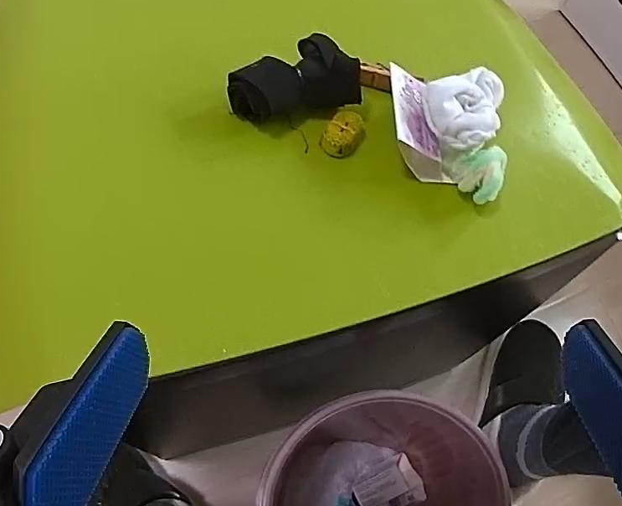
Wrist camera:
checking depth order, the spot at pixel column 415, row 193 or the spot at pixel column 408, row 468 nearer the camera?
The spot at pixel column 415, row 193

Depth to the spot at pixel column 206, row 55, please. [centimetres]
33.6 centimeters

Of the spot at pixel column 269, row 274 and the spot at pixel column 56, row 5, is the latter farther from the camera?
Yes

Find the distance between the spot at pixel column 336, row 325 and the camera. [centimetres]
26.1 centimeters

